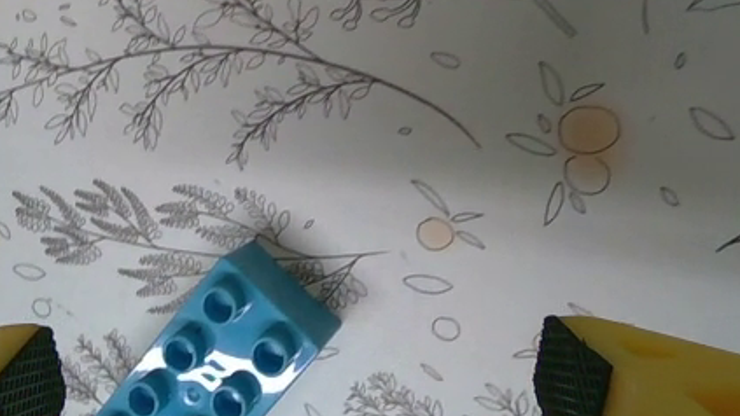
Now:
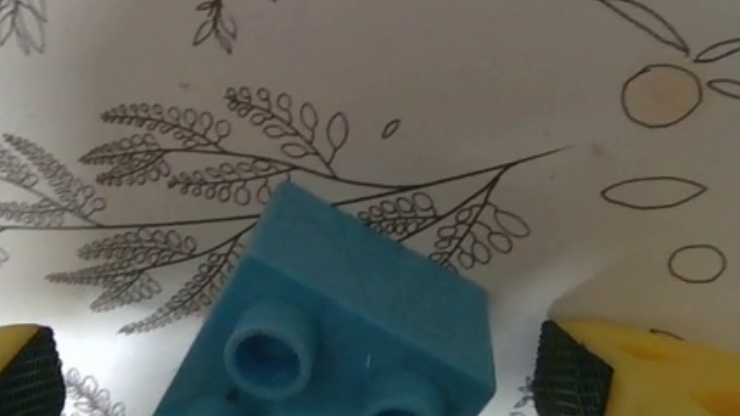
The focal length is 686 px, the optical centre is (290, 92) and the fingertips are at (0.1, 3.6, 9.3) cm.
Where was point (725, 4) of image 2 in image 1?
[465, 195]
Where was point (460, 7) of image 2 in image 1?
[350, 172]
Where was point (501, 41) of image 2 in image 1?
[365, 191]
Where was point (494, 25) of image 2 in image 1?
[363, 183]
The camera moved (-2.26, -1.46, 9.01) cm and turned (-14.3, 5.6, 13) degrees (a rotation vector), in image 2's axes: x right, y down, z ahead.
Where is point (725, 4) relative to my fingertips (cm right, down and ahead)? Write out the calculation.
Same point in image 1: (465, 195)
Lens distortion: small
Without the rotation = (465, 195) rotated by (14.3, -5.6, -13) degrees = (394, -10)
Shift in x = 394 − 725 = -331 px
Pixels from centre = 394 − 290 = 104 px
Depth = (focal length × move right − pixels from centre × move ahead) / shift = (686 × (-2.26) − 104 × 9.01) / (-331) = (-1550.36 − 937.04) / (-331) = -2487.4 / (-331) = 7.5 cm
Right of the camera = (x − centre x) × depth / focal length = (725 − 290) × 7.5 / 686 = 4.8 cm
Down from the camera = (y − centre y) × depth / focal length = (4 − 92) × 7.5 / 686 = -1.0 cm
From the fingertips = (right, down, depth) − fingertips = (4.8, -1.0, 7.5) − (0.1, 3.6, 9.3) = (4.7, -4.6, -1.8) cm
Would closing now pinch that exact spot? no
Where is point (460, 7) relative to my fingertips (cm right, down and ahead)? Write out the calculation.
Same point in image 1: (350, 172)
Lens distortion: small
Without the rotation = (350, 172) rotated by (14.3, -5.6, -13) degrees = (280, -7)
Shift in x = 280 − 460 = -180 px
Pixels from centre = 280 − 290 = -10 px
Depth = (focal length × move right − pixels from centre × move ahead) / shift = (686 × (-2.26) − (-10) × 9.01) / (-180) = (-1550.36 − (-90.1)) / (-180) = -1460.26 / (-180) = 8.1 cm
Right of the camera = (x − centre x) × depth / focal length = (460 − 290) × 8.1 / 686 = 2.0 cm
Down from the camera = (y − centre y) × depth / focal length = (7 − 92) × 8.1 / 686 = -1.0 cm
From the fingertips = (right, down, depth) − fingertips = (2.0, -1.0, 8.1) − (0.1, 3.6, 9.3) = (1.9, -4.6, -1.2) cm
Would closing now pinch that exact spot? no
